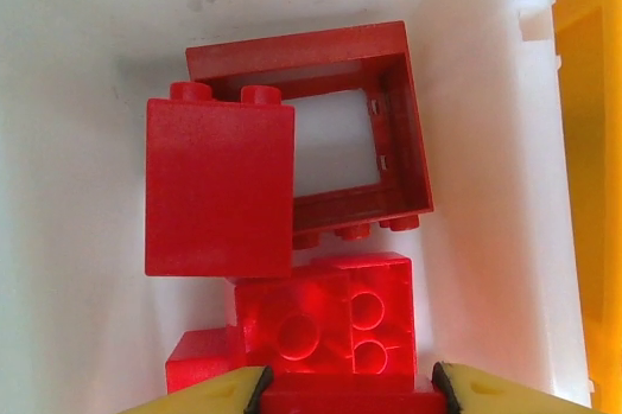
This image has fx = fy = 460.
Input: The red lego at pixel (217, 155) is where the white bin at pixel (78, 25) has to end up. Which way does it move, left or right?
(1) left
(2) right
Output: 2
Input: Which way, up or down in the image, would the red lego at pixel (217, 155) have to slide to end up at the white bin at pixel (78, 25)?
(1) up
(2) down
Output: 1
Input: Quick one: the red lego at pixel (217, 155) narrower than 1.4 centimeters?
(1) No
(2) Yes
Output: 1
